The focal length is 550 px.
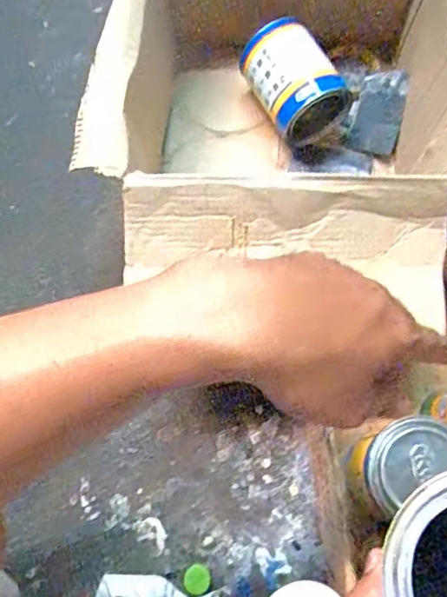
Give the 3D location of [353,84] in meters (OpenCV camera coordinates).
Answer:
(0.194, -0.319, 0.806)

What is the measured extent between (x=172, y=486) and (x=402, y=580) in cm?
42.9

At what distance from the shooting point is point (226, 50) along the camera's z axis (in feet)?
2.609

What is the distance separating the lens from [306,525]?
24.90 inches

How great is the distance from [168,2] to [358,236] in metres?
0.422

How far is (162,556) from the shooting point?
0.627 meters

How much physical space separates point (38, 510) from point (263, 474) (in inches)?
10.45

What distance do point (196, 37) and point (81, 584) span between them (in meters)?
0.714

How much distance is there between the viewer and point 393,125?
749 millimetres

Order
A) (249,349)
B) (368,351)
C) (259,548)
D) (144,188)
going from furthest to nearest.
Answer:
(259,548) > (144,188) > (368,351) > (249,349)

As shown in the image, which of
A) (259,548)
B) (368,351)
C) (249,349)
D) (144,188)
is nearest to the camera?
(249,349)

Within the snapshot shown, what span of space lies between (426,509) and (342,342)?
0.093 metres

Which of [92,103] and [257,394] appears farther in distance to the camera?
[257,394]

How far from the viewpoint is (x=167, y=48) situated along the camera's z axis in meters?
0.769

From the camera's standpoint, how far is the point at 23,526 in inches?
25.05

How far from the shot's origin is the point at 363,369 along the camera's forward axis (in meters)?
0.263

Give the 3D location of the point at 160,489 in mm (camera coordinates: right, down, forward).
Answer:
(-75, 227, 651)

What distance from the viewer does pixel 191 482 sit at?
0.653m

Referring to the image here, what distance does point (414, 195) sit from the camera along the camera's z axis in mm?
539

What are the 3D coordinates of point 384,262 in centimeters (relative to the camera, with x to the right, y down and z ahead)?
(16.8, -3.7, 56.4)

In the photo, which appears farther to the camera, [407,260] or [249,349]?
[407,260]

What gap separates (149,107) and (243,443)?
49.0 cm
